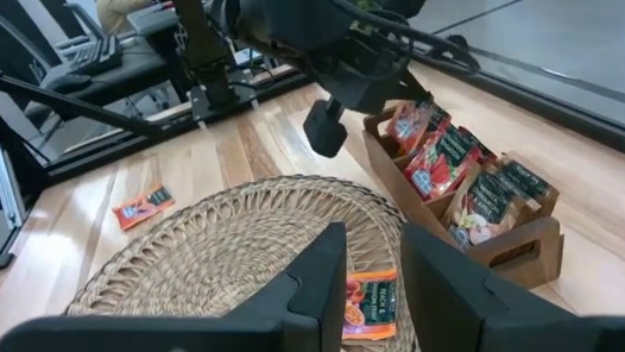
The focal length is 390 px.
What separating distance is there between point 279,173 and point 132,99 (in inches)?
27.46

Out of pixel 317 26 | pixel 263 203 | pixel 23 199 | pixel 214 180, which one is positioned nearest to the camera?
pixel 317 26

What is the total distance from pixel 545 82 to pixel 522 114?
79.91 inches

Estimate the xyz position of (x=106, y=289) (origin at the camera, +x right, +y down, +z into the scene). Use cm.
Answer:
(-22.1, 12.2, 42.9)

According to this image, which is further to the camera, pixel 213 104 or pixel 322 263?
pixel 213 104

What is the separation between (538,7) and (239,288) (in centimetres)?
363.6

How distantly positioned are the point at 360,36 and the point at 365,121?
6.48 inches

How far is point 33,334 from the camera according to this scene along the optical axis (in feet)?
0.123

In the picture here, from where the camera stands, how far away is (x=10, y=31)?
266.7 cm

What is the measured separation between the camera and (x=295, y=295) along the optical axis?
0.066m

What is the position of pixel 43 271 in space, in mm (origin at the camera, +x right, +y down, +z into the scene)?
(-333, 118, 498)

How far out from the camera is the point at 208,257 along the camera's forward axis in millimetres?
422

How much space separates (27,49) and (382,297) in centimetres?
325.4

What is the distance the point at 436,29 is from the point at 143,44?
2714 mm

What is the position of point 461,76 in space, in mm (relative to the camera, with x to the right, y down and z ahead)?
(239, -159, 599)

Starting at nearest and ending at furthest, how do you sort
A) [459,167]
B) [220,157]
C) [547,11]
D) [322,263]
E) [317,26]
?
[322,263], [317,26], [459,167], [220,157], [547,11]

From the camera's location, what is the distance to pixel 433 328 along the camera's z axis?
0.261ft

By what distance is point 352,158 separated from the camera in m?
0.508

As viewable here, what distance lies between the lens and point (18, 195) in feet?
2.122

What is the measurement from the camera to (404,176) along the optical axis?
0.388 meters

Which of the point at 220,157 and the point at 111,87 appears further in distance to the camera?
the point at 111,87

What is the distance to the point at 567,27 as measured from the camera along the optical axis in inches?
102.99
